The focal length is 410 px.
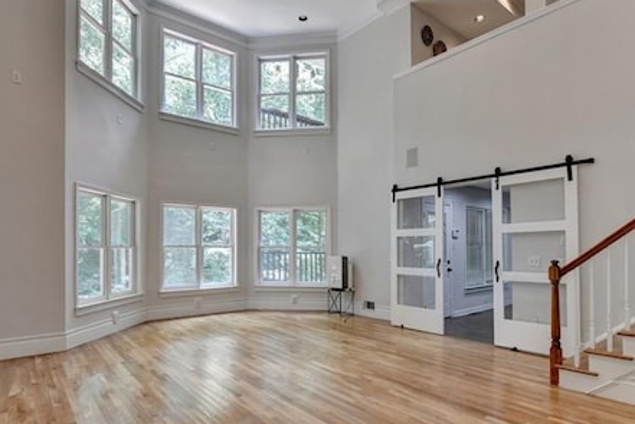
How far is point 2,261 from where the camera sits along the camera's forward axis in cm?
431

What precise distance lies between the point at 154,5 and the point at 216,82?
161cm

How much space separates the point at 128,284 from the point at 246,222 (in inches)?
97.3

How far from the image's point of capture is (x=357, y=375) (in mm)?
3895

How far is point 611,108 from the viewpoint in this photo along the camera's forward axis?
4.32 metres

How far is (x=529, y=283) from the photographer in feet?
16.0

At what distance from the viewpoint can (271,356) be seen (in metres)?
4.52

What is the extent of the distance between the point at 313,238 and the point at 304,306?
1305 mm

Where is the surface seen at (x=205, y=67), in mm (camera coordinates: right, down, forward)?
(-2129, -2705, 7692)

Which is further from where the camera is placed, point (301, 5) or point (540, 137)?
point (301, 5)

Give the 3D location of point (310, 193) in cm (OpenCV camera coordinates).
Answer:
(-16, -33, 787)

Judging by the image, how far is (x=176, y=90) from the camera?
7271 millimetres

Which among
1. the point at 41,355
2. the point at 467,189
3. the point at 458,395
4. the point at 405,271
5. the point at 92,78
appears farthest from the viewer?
the point at 467,189

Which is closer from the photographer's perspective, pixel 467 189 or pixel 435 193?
pixel 435 193

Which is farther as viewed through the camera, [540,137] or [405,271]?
[405,271]

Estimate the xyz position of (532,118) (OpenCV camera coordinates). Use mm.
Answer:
(2485, -1070, 4964)

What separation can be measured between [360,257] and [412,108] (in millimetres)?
2630

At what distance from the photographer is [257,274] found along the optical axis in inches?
308

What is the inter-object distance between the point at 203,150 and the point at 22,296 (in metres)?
3.88

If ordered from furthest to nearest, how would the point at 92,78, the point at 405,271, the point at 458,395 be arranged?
1. the point at 405,271
2. the point at 92,78
3. the point at 458,395

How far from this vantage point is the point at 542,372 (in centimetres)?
404

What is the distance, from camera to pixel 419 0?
668cm

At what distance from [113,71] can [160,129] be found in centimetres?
123
